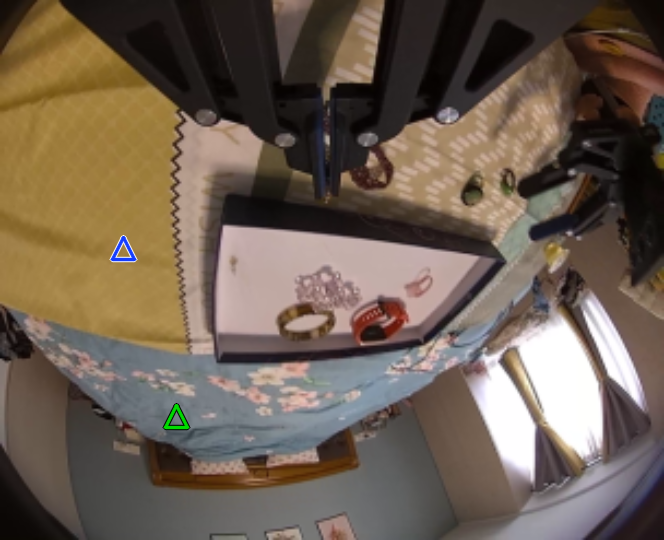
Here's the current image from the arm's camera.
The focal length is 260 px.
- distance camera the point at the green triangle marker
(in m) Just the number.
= 0.758
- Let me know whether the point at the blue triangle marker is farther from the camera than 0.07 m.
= Yes
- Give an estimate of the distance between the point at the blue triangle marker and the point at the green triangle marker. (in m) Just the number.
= 1.045
